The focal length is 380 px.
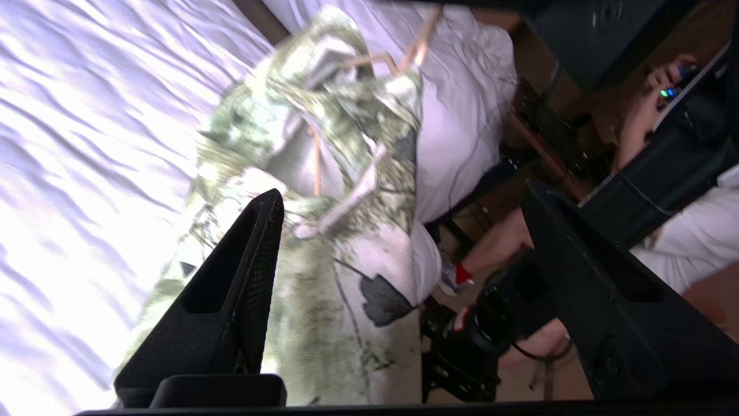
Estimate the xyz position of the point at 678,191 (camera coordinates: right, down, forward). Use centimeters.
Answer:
(28.3, -2.0, 33.3)

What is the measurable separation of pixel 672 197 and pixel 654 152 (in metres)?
0.044

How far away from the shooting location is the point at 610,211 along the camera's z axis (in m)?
0.367

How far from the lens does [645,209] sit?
0.351 m

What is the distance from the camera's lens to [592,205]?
0.375 metres

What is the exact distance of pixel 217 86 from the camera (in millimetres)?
550

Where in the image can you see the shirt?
[323,145]

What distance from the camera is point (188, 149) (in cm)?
47.7

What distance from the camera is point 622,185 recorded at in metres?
0.358

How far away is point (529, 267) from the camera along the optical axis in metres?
0.420

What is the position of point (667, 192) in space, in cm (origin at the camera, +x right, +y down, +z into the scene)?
(27.8, -2.0, 33.8)

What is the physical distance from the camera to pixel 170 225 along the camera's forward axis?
1.342 ft
